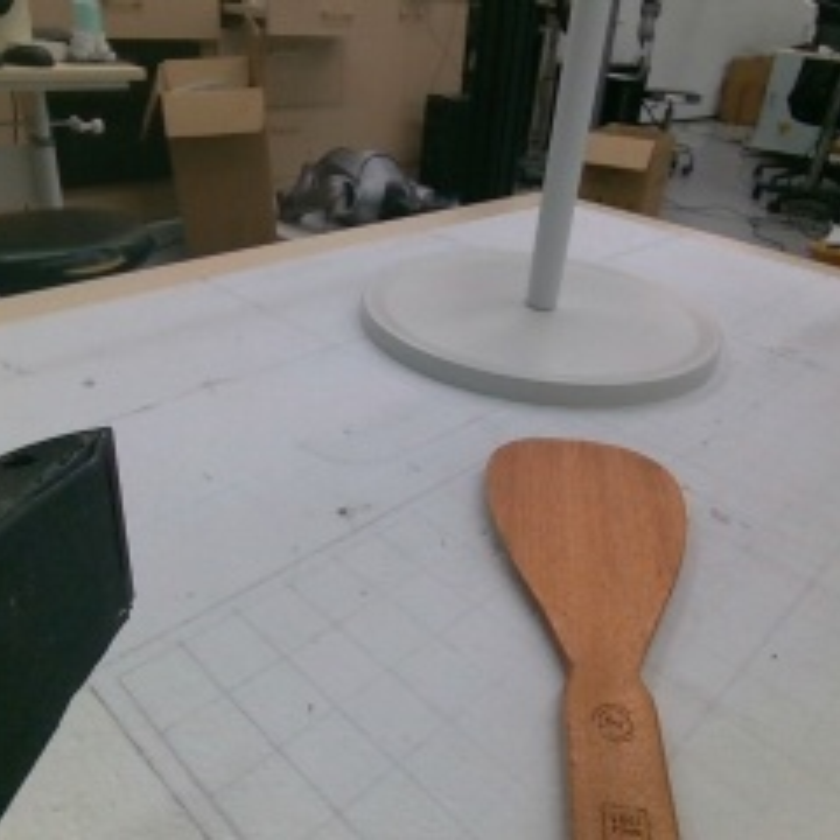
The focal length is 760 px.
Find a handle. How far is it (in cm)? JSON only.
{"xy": [621, 803], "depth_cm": 18.1}
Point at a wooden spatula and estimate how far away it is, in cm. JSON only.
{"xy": [586, 502], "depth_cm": 28.7}
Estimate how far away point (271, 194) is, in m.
2.341
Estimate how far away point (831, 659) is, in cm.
23.4
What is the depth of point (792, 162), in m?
4.031
